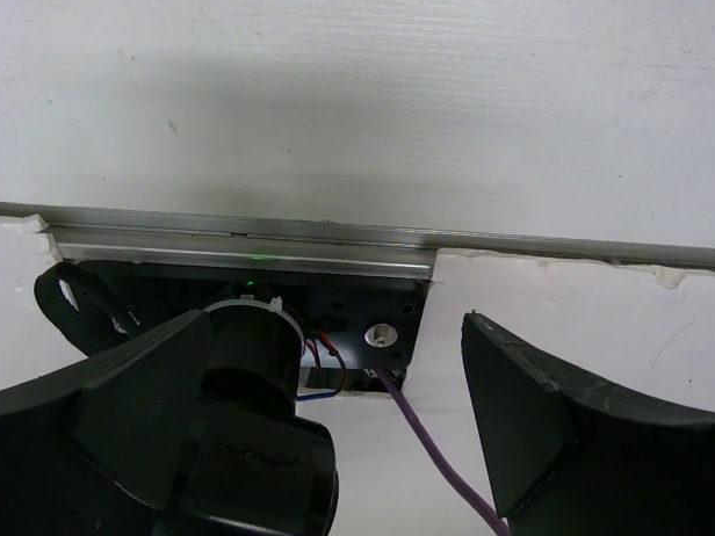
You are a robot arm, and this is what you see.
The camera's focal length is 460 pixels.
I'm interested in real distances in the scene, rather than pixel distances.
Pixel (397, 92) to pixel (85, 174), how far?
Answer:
0.154 meters
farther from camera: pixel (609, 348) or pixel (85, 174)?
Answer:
Pixel (609, 348)
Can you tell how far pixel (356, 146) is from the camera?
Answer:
0.212 meters
